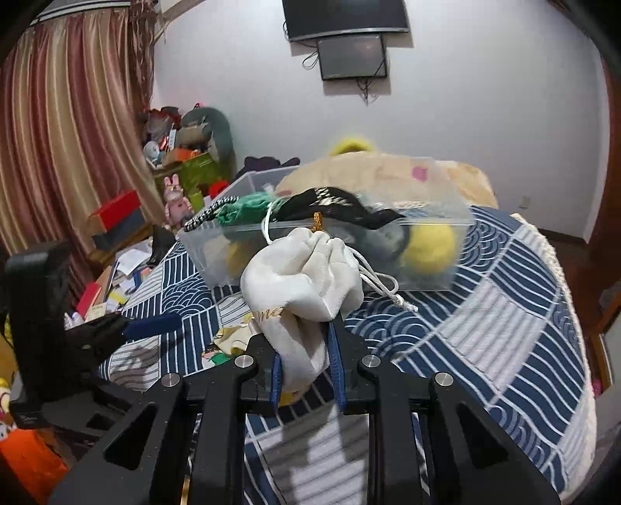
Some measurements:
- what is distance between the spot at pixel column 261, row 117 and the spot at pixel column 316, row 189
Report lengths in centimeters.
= 164.1
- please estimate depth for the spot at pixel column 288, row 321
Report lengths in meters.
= 0.096
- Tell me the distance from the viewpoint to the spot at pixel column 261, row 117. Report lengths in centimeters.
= 148.2
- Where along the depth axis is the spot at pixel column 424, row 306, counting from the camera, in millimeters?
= 174
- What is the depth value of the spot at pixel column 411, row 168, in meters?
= 0.669
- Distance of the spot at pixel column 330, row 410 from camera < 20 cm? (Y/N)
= Y
